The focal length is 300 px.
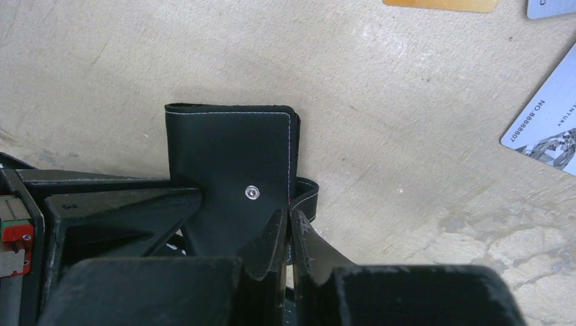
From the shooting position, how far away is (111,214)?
132 millimetres

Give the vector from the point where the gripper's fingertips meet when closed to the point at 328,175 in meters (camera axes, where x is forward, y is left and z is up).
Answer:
(0.036, -0.024, 0.021)

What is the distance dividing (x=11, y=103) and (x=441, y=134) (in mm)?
267

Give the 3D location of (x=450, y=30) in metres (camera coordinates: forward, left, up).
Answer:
(0.148, -0.079, 0.069)

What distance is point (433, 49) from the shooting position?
15.2cm

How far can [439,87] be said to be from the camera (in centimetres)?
15.8

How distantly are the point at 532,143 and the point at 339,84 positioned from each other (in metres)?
0.11

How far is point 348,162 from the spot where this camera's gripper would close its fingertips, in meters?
0.06

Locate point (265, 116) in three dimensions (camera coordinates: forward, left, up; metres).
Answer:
(0.158, 0.015, 0.027)

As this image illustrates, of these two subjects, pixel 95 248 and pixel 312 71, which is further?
pixel 312 71

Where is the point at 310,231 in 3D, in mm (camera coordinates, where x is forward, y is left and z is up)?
(108, -6, -24)

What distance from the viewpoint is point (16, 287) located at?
0.10m

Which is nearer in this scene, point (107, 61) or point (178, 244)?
point (107, 61)

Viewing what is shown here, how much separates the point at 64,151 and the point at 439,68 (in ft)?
0.78

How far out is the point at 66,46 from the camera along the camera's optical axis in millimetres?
169

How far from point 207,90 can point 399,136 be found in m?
0.12

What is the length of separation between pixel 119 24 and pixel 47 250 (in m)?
0.12

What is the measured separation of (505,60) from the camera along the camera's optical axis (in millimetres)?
150

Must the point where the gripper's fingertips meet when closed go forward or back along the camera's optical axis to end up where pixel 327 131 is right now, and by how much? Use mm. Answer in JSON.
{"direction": "forward", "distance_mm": 26}

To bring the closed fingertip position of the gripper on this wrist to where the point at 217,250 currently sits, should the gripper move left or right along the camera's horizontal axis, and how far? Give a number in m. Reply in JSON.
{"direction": "left", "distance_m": 0.048}

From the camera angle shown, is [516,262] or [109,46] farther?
[516,262]

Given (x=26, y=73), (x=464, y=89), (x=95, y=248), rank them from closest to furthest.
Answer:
1. (x=95, y=248)
2. (x=464, y=89)
3. (x=26, y=73)

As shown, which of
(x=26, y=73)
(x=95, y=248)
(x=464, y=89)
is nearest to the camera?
(x=95, y=248)

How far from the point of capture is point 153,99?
0.18 meters

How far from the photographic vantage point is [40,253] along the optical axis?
0.351 feet

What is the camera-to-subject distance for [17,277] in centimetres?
10.4

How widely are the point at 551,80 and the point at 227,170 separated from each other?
0.591 ft
